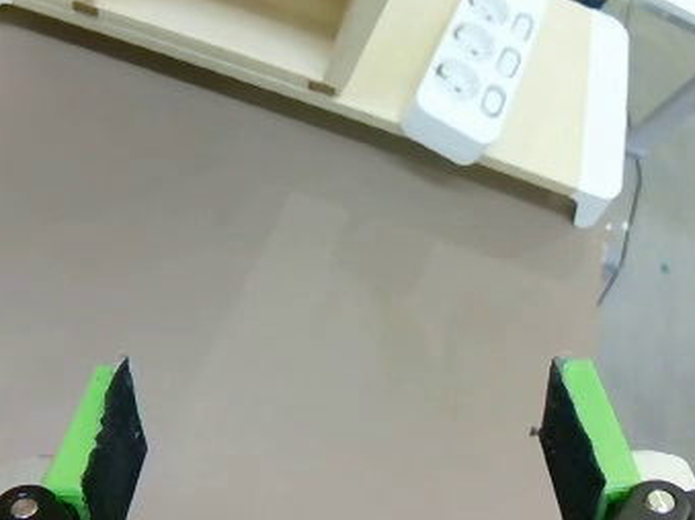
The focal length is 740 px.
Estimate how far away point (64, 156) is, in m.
0.55
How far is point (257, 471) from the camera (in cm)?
48.9
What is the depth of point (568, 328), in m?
0.59
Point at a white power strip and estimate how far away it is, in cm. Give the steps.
Location: (456, 117)
Endpoints: (439, 41), (519, 79)
Size in the image = sqrt((519 - 439)**2 + (79 - 41)**2) = 89 px
Physical size ~ 6.9 cm
Distance = focal length * physical size / size in the image = 740 * 6.9 / 89 = 57.4 cm
